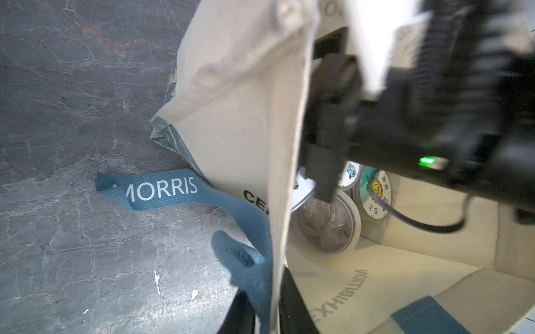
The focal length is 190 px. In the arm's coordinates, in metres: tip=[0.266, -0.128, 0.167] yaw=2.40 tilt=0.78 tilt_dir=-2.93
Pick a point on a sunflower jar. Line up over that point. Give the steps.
Sunflower jar: at (374, 191)
Spot straight below the gripper: (201, 228)
Offset right in the picture ≈ 0.209 m
Offset up in the picture ≈ 0.044 m
Picture right, in the arm's axes = (cos(yaw), sin(yaw)) = (cos(2.40), sin(2.40)) = (-0.737, 0.675)
Picture up, in the arm's axes = (-sin(yaw), cos(yaw)) = (-0.675, -0.737)
Move = offset right × picture right + offset up × picture up = 0.209 × (-0.737, 0.675) + 0.044 × (-0.675, -0.737) = (-0.184, 0.109) m
Target = tip + move = (0.266, -0.128) + (-0.184, 0.109) = (0.082, -0.019) m
Distance to move = √((-0.184)² + 0.109²) = 0.214 m
Lined up to begin with (within 0.02 m)? 0.214 ≥ 0.02, so no
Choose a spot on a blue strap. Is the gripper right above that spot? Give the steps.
Blue strap: at (162, 189)
Spot straight below the gripper: (201, 228)
Offset right in the picture ≈ -0.046 m
Offset up in the picture ≈ 0.044 m
Picture right, in the arm's axes = (cos(yaw), sin(yaw)) = (cos(2.40), sin(2.40)) = (-0.737, 0.675)
Picture up, in the arm's axes = (-sin(yaw), cos(yaw)) = (-0.675, -0.737)
Move = offset right × picture right + offset up × picture up = -0.046 × (-0.737, 0.675) + 0.044 × (-0.675, -0.737) = (0.004, -0.063) m
Target = tip + move = (0.266, -0.128) + (0.004, -0.063) = (0.270, -0.191) m
Distance to move = √(0.004² + (-0.063)²) = 0.063 m
Lined up (within 0.02 m)? 0.063 ≥ 0.02, so no
